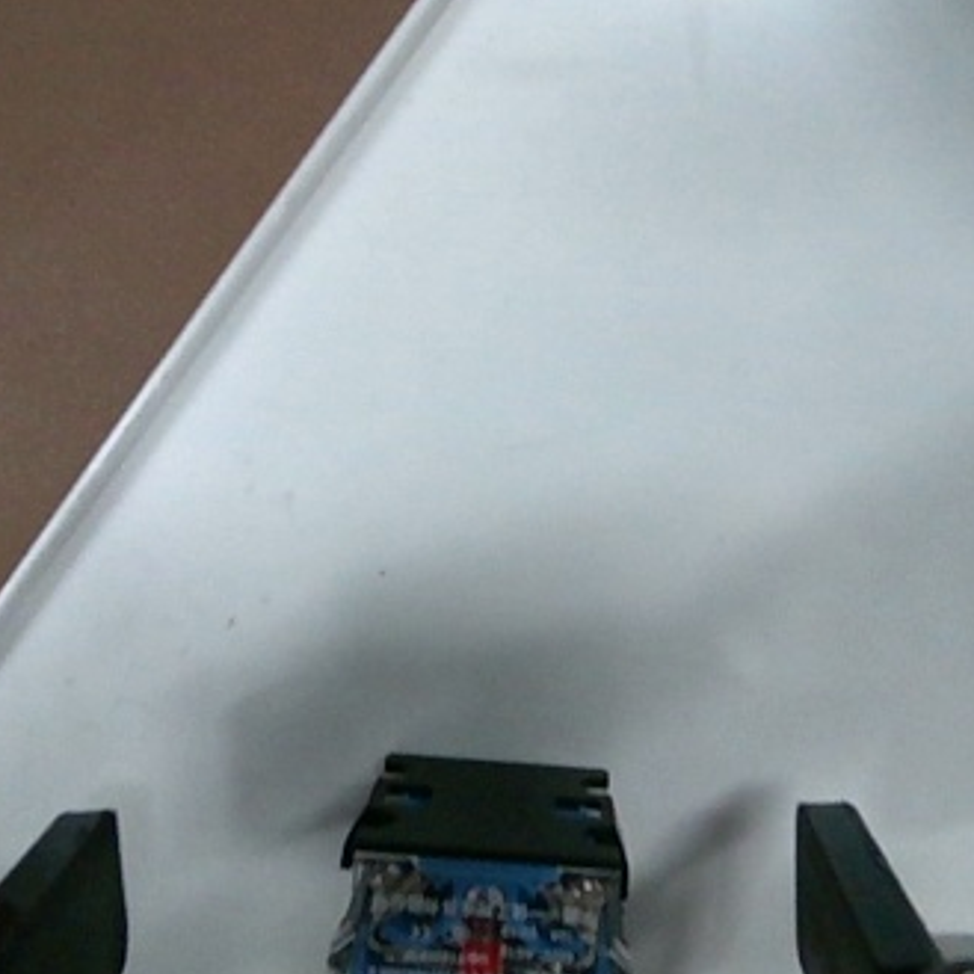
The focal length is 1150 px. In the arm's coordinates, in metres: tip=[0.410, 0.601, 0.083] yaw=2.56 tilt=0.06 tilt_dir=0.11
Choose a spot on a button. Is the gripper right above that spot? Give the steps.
Button: pixel (484, 942)
Going straight down, the gripper lands at: (458, 827)
Error right in the image ~ 0.005 m
Error up in the image ~ -0.009 m
Image right, in the arm's axes = (cos(yaw), sin(yaw)) = (cos(2.56), sin(2.56)) = (-0.836, 0.549)
Image up, in the arm's axes = (-sin(yaw), cos(yaw)) = (-0.549, -0.836)
Move = error right * image right + error up * image up = 0.005 * (-0.836, 0.549) + (-0.009) * (-0.549, -0.836) = (0.001, 0.010) m
Goal = tip + move = (0.410, 0.601) + (0.001, 0.010) = (0.411, 0.611) m
Length of the move = sqrt(0.001**2 + 0.010**2) = 0.010 m
Lined up (within 0.02 m)? 0.010 < 0.02, so yes
